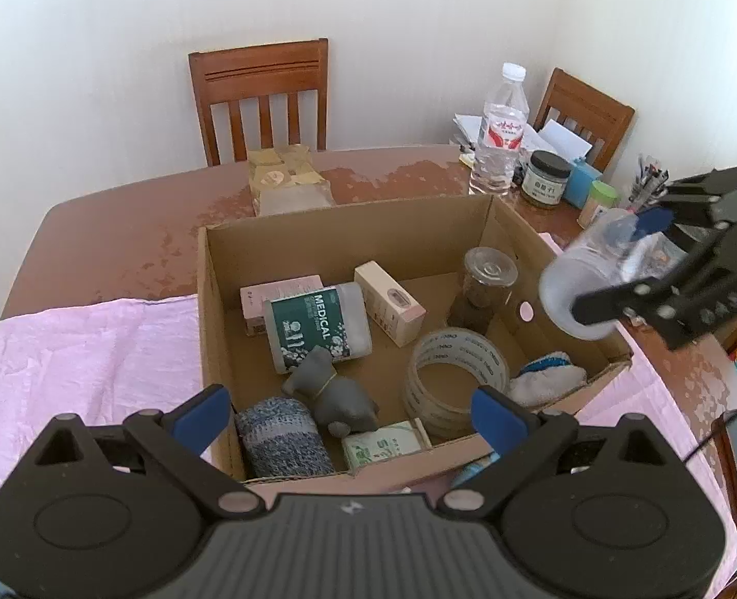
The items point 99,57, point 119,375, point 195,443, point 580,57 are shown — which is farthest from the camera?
point 580,57

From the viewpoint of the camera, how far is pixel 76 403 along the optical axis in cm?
26.2

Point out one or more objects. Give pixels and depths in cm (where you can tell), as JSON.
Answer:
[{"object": "water bottle", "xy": [503, 132]}, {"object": "cardboard box", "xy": [335, 240], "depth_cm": 34.1}, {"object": "worn brown table", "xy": [139, 209], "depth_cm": 47.6}, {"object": "grey toy", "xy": [330, 390], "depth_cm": 26.1}, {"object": "tape roll", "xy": [453, 379], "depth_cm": 32.9}, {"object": "pink cloth", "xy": [88, 353], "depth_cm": 30.0}]

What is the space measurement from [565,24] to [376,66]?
770 millimetres

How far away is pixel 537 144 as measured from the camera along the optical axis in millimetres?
1037

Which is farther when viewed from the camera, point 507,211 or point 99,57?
point 99,57

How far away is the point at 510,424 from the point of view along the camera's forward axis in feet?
0.35

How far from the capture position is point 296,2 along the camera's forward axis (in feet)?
2.58

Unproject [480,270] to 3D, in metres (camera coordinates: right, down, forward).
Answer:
(0.093, -0.024, 0.306)

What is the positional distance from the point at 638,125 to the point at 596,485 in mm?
1294

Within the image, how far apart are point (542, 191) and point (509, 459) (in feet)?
1.88

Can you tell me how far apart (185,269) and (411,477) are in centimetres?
33.0

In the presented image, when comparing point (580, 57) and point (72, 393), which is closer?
point (72, 393)

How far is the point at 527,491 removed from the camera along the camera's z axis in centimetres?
6.0

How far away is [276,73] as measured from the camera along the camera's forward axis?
878 millimetres

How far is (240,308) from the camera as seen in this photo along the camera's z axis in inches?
14.16

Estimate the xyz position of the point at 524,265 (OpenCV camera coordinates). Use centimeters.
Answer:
(14.9, -3.2, 34.3)

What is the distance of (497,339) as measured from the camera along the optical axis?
0.37m
